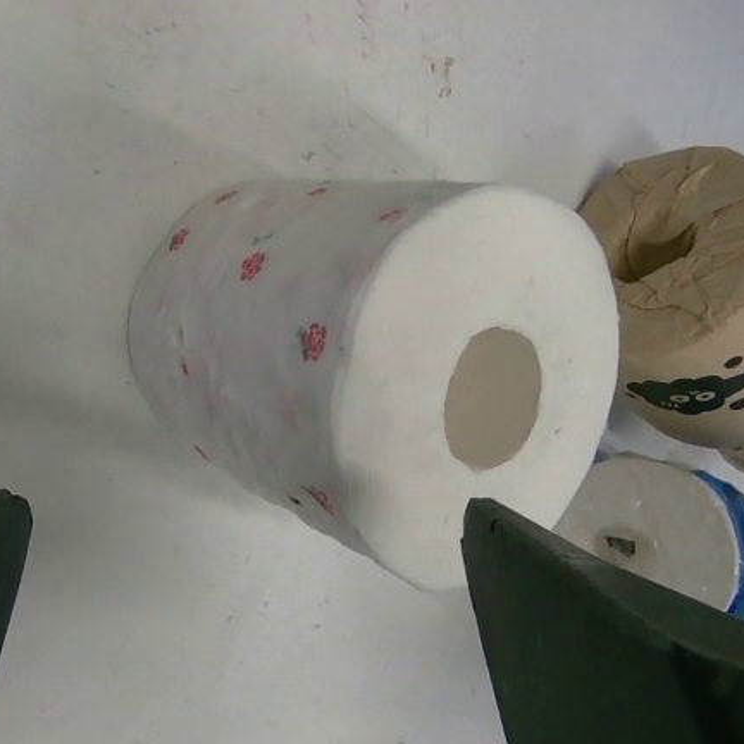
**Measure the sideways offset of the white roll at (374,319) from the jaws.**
29 mm right.

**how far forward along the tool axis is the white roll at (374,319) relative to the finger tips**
43 mm.

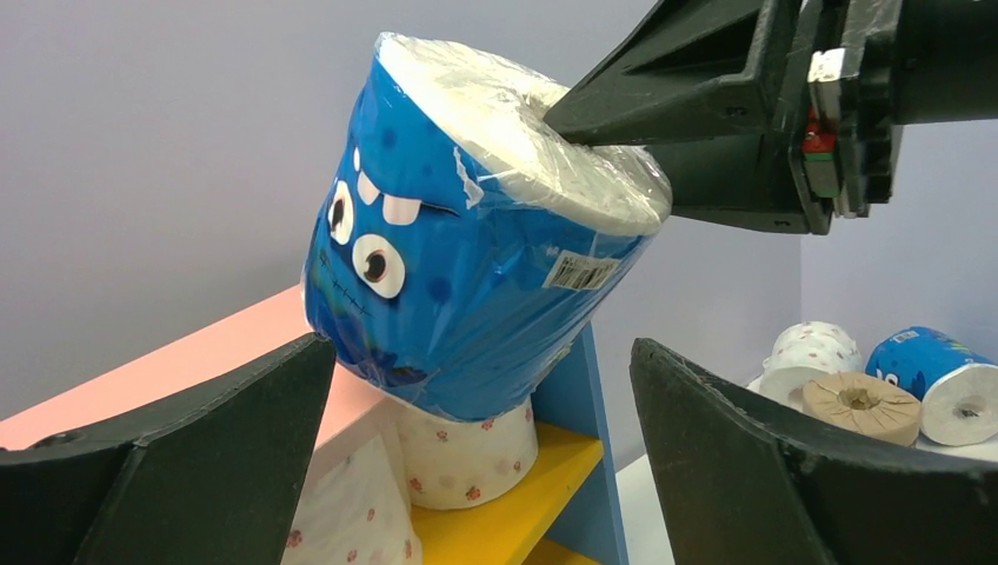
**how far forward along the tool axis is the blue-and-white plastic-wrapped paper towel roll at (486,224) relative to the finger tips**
19 mm.

